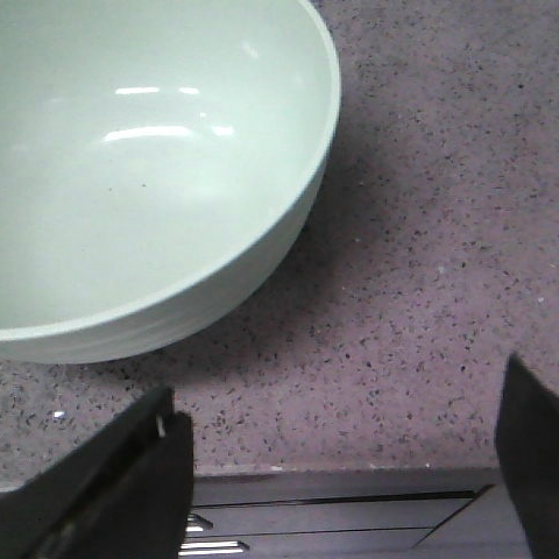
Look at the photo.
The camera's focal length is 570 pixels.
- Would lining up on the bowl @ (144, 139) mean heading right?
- nope
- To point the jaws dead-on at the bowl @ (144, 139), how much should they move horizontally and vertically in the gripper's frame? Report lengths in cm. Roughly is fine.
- left 10 centimeters / up 3 centimeters
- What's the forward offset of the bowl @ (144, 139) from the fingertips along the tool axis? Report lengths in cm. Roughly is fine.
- 21 centimeters
